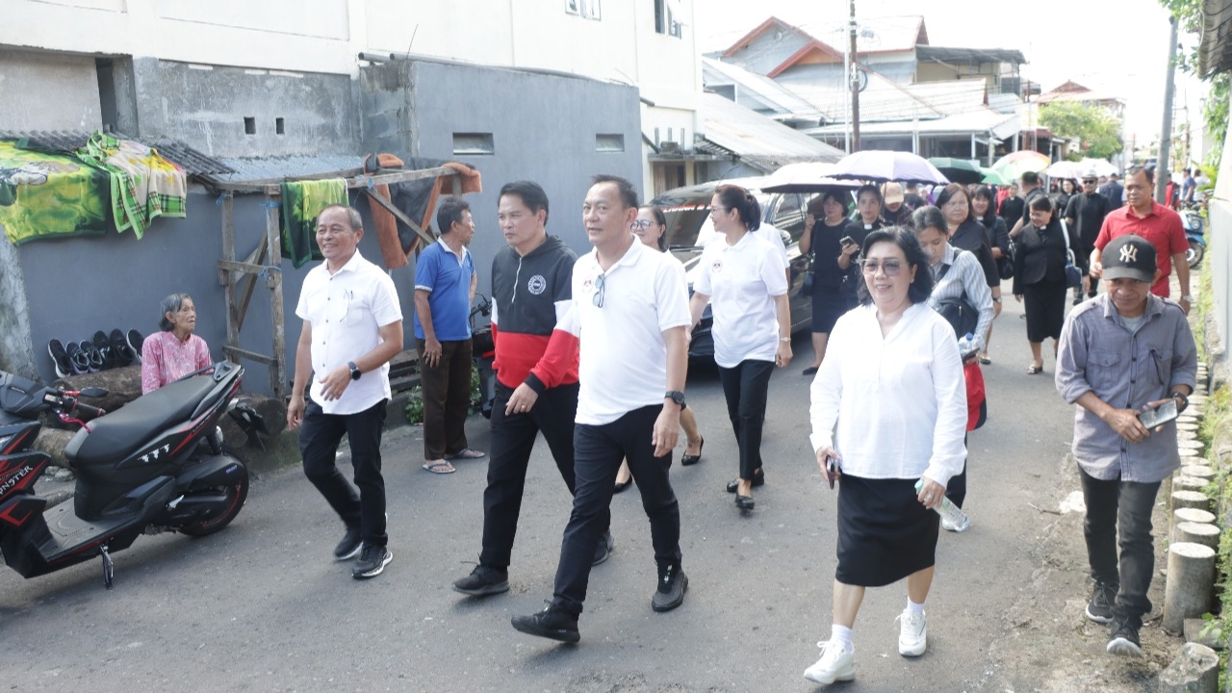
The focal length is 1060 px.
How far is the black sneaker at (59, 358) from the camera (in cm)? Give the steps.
Opposite edges: (54, 338), (66, 376)
Real size parallel to the image plane ≈ 28.5 cm
Apparent size = √((66 − 54)² + (376 − 338)²) = 40 px
Distance = focal length × real size / apparent size = 1060 × 28.5 / 40 = 755.2 cm
